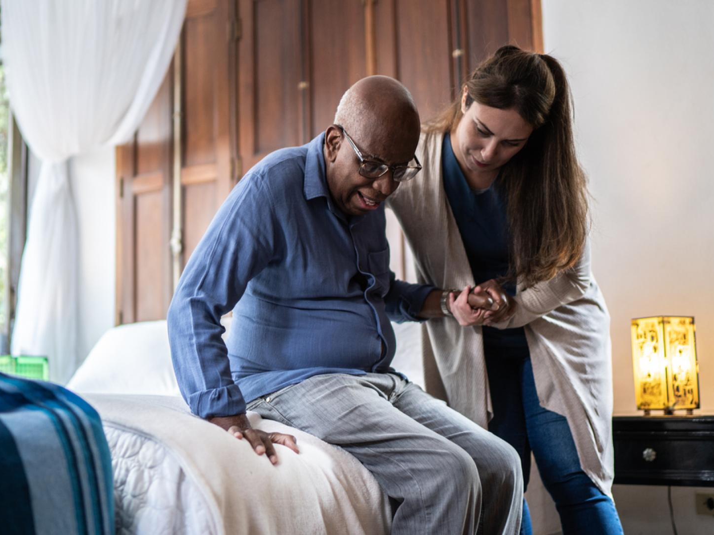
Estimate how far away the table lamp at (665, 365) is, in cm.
239.3
